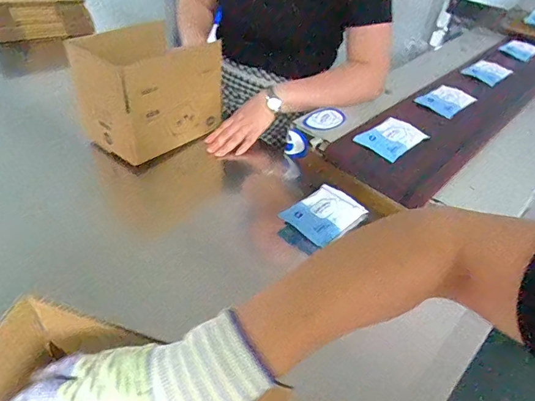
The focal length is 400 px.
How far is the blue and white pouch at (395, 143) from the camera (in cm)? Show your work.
Opposite edges: (352, 140), (429, 137)
True span ≈ 15.2 cm
Span in pixels = √((429 − 352)² + (140 − 137)²) = 77 px
Distance from the camera = focal length × true span ÷ span in pixels = 400 × 15.2 ÷ 77 = 79.0 cm
